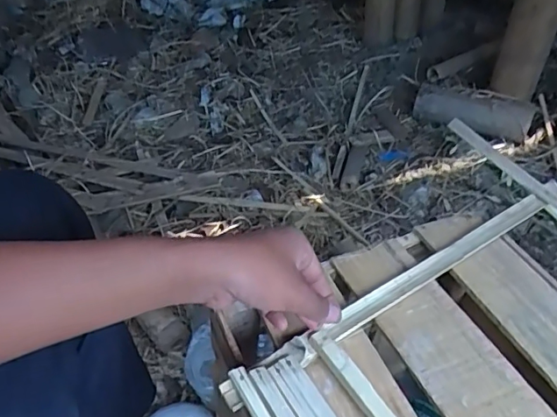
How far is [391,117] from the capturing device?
1.299 meters

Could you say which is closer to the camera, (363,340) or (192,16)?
(363,340)

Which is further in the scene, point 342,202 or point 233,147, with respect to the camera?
point 233,147

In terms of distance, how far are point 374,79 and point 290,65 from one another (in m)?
0.260

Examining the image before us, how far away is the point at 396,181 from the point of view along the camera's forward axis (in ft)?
3.802

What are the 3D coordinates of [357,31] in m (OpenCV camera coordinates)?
(0.234, -0.528, 1.576)

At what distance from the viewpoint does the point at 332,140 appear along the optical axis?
123.9 centimetres

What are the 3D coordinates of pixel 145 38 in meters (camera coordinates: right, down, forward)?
(-0.381, -0.485, 1.490)

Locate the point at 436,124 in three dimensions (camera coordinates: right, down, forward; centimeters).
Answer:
(37.4, -19.9, 126.7)

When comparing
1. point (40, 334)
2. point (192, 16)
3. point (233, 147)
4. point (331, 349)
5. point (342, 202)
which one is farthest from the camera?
point (192, 16)

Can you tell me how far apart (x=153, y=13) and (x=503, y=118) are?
1059 mm

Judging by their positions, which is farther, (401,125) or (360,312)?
(401,125)

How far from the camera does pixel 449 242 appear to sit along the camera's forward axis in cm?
63.1

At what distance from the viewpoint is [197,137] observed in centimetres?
127.7

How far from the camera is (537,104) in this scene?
1.214 metres

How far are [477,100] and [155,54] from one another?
33.96 inches

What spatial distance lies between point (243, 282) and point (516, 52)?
102.4 cm

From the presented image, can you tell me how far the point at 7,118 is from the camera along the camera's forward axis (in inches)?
47.67

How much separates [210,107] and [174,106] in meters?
0.103

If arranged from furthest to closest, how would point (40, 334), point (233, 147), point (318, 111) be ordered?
1. point (318, 111)
2. point (233, 147)
3. point (40, 334)

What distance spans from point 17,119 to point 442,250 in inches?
41.97

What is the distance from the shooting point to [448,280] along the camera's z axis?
29.03 inches

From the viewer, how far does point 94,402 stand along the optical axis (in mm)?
509
